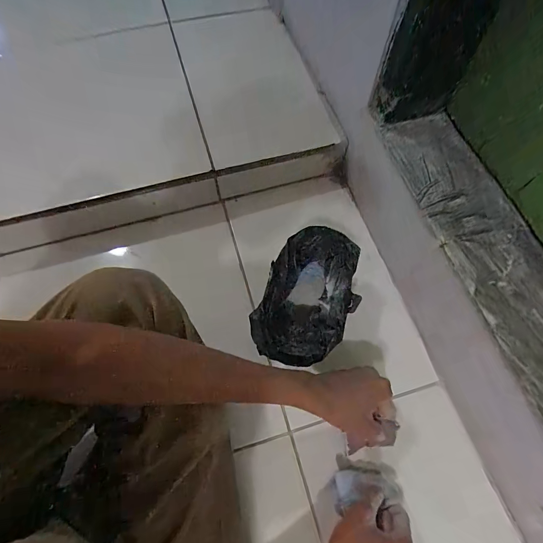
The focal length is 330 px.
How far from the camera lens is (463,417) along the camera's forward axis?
46.1cm

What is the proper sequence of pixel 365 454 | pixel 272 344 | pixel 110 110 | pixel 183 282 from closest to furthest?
1. pixel 110 110
2. pixel 272 344
3. pixel 365 454
4. pixel 183 282

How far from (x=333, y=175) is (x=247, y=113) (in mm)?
190

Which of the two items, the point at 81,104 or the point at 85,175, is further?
the point at 85,175

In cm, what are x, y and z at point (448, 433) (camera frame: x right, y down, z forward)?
(24.2, 22.1, 45.7)

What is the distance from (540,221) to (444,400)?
10.49 inches

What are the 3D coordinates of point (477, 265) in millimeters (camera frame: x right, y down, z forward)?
(251, -8, 406)

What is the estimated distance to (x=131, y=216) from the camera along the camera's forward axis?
1.952ft

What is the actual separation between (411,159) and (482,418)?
1.177ft

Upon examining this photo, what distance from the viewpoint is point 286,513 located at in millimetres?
433

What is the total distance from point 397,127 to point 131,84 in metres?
0.384

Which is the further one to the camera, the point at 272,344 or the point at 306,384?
the point at 272,344

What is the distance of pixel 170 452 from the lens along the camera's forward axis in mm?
341

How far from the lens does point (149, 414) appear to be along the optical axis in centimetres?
32.3

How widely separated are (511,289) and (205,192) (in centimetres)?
47.2

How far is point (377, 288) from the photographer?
56.3 cm

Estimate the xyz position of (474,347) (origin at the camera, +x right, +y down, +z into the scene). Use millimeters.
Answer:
(263, 99, 434)

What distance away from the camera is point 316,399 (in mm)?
375

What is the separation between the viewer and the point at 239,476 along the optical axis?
449mm

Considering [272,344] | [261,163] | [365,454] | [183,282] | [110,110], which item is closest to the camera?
[110,110]

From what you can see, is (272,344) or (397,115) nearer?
(272,344)

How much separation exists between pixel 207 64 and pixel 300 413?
0.471 metres

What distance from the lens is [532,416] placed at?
34.2cm
